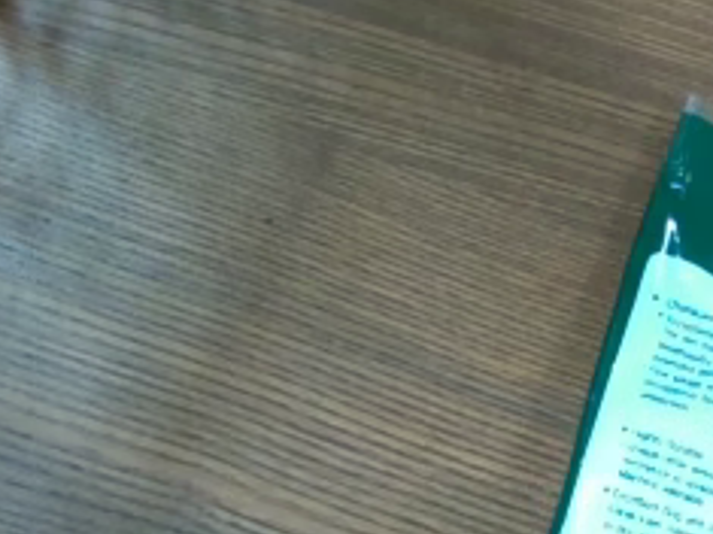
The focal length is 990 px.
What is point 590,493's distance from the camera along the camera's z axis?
22.4cm

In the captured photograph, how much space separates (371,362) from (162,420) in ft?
0.17

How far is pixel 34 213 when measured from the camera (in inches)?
10.25

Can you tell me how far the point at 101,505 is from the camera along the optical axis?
24.5 cm

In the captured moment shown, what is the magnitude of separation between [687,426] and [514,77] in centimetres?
10.3

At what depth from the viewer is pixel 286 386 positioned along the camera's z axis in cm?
24.9

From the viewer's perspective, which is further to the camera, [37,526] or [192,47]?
[192,47]

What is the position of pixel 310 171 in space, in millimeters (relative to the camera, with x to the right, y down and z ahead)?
(-11, -25, 260)

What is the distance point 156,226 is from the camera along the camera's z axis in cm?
25.8

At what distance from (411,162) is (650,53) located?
7.4cm

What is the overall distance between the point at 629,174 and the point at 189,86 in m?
0.12

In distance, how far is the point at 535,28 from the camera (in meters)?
0.27

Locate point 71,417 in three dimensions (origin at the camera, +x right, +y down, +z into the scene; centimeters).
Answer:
(-6.6, 3.6, 25.0)

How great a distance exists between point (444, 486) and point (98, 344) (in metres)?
0.09

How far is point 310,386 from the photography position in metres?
0.25

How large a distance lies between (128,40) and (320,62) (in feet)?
0.16

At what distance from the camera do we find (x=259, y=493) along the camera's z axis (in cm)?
24.4

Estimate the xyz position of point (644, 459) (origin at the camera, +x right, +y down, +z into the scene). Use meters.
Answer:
(0.068, 0.045, 0.225)

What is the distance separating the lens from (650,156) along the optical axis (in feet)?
0.84
